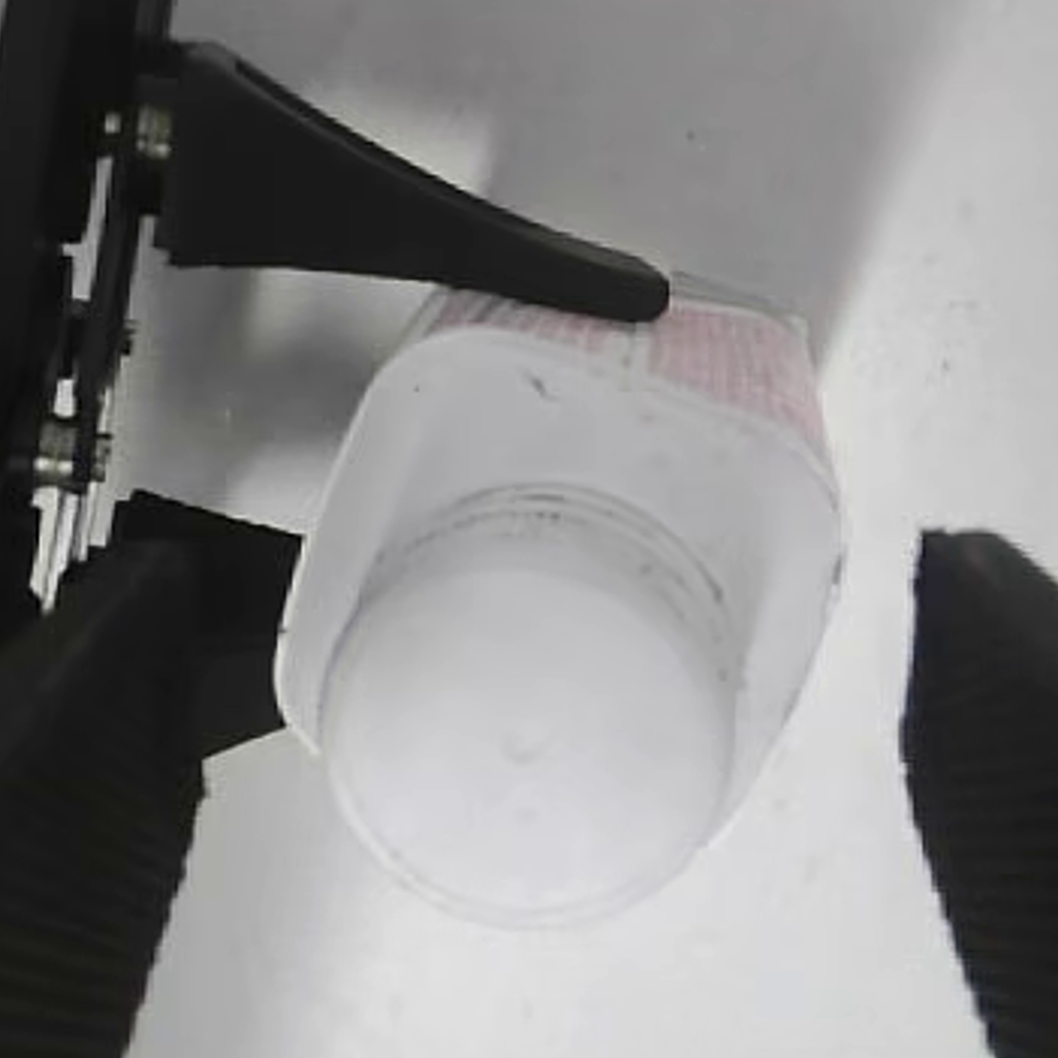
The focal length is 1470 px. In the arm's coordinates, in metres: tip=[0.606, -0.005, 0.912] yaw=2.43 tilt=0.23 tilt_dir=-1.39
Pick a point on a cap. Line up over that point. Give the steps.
Cap: pixel (538, 706)
Going straight down, the gripper lands at: (580, 578)
Offset right in the picture ≈ -0.004 m
Offset up in the picture ≈ -0.011 m
Picture right, in the arm's axes = (cos(yaw), sin(yaw)) = (cos(2.43), sin(2.43)) = (-0.757, 0.653)
Picture up, in the arm's axes = (-sin(yaw), cos(yaw)) = (-0.653, -0.757)
Move = offset right · picture right + offset up · picture up = -0.004 · (-0.757, 0.653) + (-0.011) · (-0.653, -0.757) = (0.010, 0.006) m
New position = tip + move = (0.606, -0.005) + (0.010, 0.006) = (0.616, 0.001) m
Distance to move = √(0.010² + 0.006²) = 0.012 m
Lined up before moving (within 0.02 m)? 0.012 < 0.02, so yes
